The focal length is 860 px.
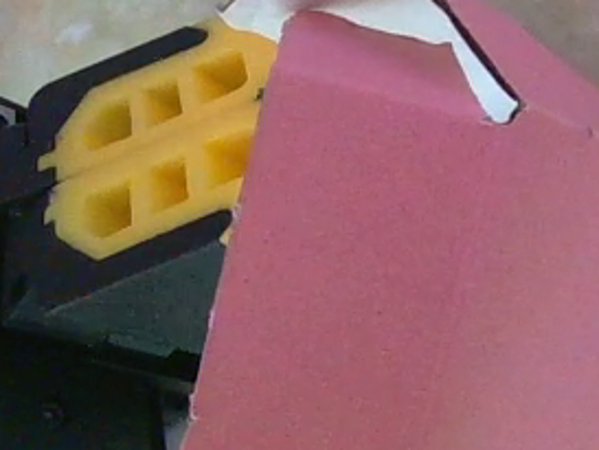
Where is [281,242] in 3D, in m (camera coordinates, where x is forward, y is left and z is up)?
(0.092, 0.002, -0.002)

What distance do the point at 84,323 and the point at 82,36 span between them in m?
0.25

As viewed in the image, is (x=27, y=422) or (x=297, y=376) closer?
(x=297, y=376)

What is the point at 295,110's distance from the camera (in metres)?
0.09

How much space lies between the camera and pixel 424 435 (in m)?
0.09

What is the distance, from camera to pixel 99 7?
364 mm

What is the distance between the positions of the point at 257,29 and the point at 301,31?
58mm

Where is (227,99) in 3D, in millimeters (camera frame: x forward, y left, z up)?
(151, 13, 22)

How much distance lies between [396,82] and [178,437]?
12.5 cm

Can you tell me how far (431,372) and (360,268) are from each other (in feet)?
0.04

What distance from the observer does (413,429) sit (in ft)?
0.31

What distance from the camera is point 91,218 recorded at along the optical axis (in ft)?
0.50

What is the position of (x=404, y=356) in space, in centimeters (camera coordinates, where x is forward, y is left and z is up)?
(9.3, -1.1, -1.4)

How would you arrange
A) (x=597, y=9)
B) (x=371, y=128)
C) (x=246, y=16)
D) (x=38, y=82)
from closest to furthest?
(x=371, y=128), (x=246, y=16), (x=597, y=9), (x=38, y=82)

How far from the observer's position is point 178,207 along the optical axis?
5.70 inches

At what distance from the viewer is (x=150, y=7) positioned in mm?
340

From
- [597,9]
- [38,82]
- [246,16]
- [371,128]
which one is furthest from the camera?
[38,82]

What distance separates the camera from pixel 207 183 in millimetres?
145

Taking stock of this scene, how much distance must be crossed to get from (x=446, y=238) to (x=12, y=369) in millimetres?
98

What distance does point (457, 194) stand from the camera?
0.299 ft

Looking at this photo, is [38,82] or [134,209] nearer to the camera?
[134,209]

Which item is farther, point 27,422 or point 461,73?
point 27,422

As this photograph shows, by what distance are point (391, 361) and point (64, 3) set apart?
0.33m
